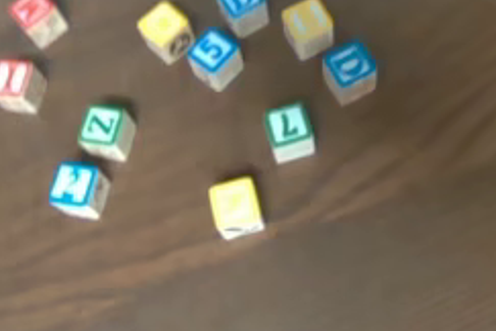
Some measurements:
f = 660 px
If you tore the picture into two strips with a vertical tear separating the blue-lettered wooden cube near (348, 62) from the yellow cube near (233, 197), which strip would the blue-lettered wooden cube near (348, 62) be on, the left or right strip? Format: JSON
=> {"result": "right"}
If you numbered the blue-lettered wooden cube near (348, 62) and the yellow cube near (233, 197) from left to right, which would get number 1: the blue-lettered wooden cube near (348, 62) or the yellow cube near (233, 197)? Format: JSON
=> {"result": "the yellow cube"}
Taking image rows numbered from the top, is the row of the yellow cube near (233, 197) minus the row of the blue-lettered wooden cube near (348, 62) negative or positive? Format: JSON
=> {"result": "positive"}
